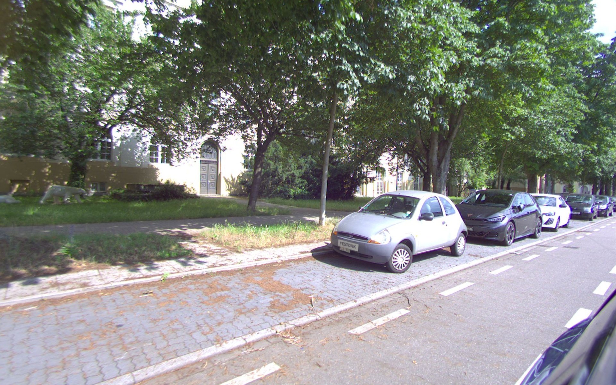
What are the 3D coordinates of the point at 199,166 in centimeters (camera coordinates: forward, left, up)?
(2658, 873, 177)

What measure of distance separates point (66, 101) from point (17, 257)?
1304 centimetres

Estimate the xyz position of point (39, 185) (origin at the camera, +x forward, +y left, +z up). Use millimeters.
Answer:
(19734, 16404, 198)

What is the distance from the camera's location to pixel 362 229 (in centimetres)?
586

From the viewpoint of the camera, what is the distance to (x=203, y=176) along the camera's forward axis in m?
27.0

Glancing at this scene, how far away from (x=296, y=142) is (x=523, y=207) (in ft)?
34.1

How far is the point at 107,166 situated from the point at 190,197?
7.25 metres

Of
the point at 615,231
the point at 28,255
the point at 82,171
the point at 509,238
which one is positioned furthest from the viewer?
the point at 82,171

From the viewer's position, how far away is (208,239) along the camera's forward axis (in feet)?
24.4

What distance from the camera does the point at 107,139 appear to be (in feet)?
73.5

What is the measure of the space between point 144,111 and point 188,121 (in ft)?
7.30

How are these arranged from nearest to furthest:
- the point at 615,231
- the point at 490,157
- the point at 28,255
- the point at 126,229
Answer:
the point at 28,255 < the point at 126,229 < the point at 615,231 < the point at 490,157

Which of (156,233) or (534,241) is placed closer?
(156,233)

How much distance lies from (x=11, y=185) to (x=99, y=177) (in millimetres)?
4476

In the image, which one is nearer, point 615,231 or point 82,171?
point 615,231

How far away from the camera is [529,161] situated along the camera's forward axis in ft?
79.6

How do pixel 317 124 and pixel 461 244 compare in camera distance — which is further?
pixel 317 124

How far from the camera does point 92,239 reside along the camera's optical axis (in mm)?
6040

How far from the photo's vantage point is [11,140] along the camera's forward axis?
14806 mm

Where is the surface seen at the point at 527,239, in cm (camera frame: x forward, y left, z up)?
(1013, -711, -155)

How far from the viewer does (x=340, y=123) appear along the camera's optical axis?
1679 cm

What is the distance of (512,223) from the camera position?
8921 mm

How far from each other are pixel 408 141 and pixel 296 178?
389 inches
